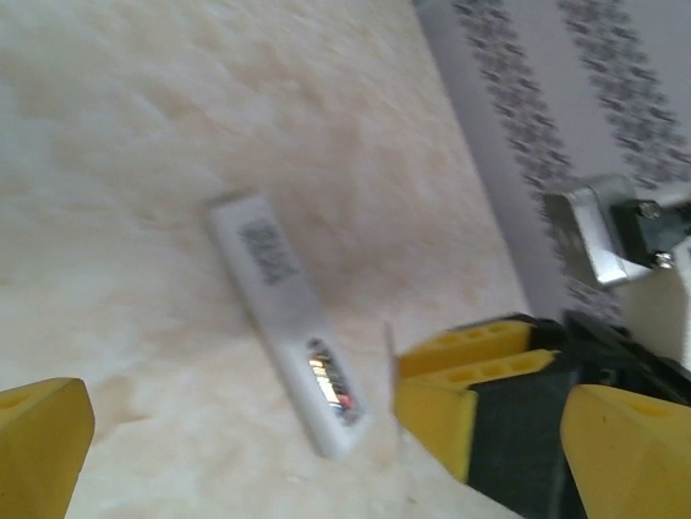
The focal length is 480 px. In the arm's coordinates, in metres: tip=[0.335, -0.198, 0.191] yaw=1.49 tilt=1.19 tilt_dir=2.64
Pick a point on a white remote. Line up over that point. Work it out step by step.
White remote: at (284, 302)
Going straight down, the gripper lands at: (26, 467)
Offset right in the picture ≈ 0.119 m
Offset up in the picture ≈ 0.105 m
Picture right, in the arm's axes = (cos(yaw), sin(yaw)) = (cos(1.49), sin(1.49)) = (0.081, 0.997)
Picture up, in the arm's axes = (-sin(yaw), cos(yaw)) = (-0.997, 0.081)
Move = offset right · picture right + offset up · picture up = 0.119 · (0.081, 0.997) + 0.105 · (-0.997, 0.081) = (-0.095, 0.127) m
Target = tip + move = (0.335, -0.198) + (-0.095, 0.127) = (0.240, -0.071) m
Length of the move = √((-0.095)² + 0.127²) = 0.159 m
Lined up to begin with (within 0.02 m)? 0.159 ≥ 0.02, so no
